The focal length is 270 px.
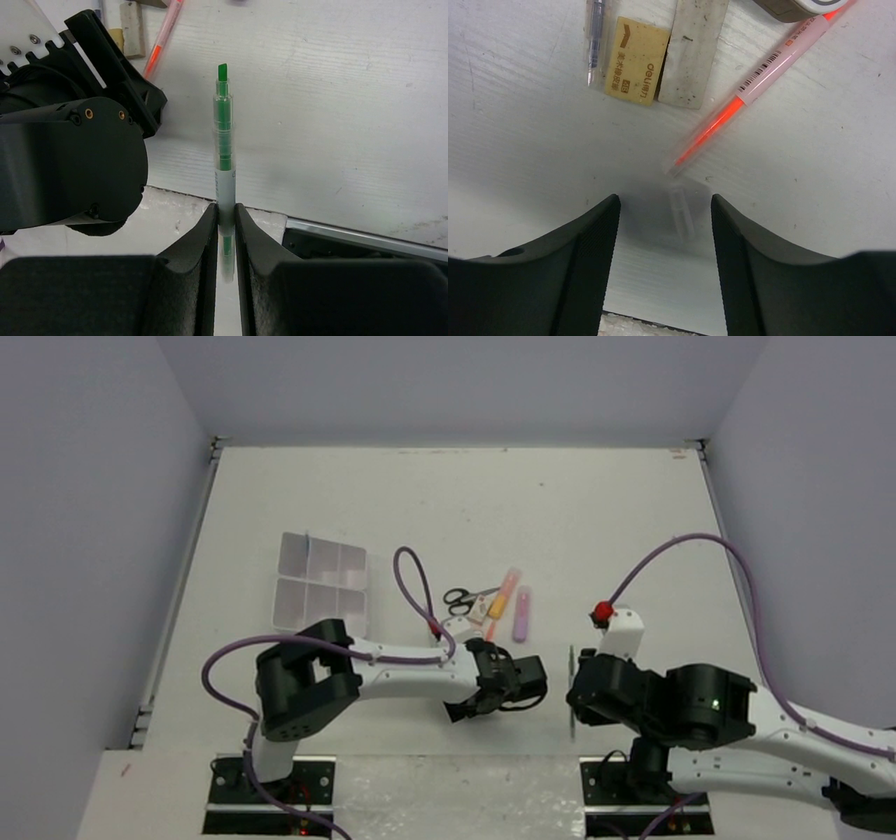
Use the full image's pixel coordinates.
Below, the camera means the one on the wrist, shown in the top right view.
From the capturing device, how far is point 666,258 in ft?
0.553

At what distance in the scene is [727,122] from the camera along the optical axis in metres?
0.137

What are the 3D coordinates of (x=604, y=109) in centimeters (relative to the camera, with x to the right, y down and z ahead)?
(-3.5, -3.0, 13.3)

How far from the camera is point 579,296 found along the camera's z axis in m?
0.091

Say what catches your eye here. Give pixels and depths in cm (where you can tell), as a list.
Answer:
- orange marker (756, 77): 12.5 cm
- thin pen (595, 35): 11.9 cm
- tan eraser (636, 61): 11.5 cm
- grey eraser (692, 53): 11.6 cm
- small clear cap (682, 210)

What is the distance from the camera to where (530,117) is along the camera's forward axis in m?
0.131

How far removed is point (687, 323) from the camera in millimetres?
192

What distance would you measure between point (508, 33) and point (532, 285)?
11.0 cm

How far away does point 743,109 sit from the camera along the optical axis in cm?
13.3

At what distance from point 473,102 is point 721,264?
138 mm

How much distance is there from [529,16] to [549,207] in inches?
3.68

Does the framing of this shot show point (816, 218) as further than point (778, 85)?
Yes

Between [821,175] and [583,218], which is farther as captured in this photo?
[821,175]

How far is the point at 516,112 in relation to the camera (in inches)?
5.12

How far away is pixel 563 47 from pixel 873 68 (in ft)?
0.493

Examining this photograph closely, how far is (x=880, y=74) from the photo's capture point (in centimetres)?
13.6

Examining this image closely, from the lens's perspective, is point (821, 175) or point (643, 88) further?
point (821, 175)

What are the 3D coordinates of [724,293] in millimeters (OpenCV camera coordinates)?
(20, 53, 116)
